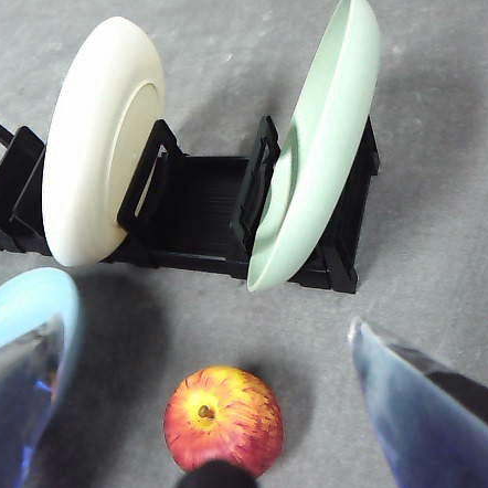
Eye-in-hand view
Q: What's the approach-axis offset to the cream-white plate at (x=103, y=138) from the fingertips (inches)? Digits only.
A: 8.4
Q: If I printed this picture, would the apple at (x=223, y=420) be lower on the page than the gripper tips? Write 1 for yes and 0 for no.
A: 1
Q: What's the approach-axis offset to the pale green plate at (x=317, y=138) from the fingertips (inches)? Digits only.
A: 4.8
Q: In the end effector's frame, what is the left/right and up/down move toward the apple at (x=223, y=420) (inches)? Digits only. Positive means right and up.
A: [0.3, -5.4]
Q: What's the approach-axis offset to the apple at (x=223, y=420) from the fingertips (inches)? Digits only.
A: 4.8
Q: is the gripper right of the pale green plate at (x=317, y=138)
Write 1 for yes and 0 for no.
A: 0
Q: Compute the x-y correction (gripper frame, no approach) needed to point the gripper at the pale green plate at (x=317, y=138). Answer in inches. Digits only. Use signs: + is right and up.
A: [2.0, 1.2]
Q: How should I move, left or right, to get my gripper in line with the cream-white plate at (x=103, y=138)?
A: left
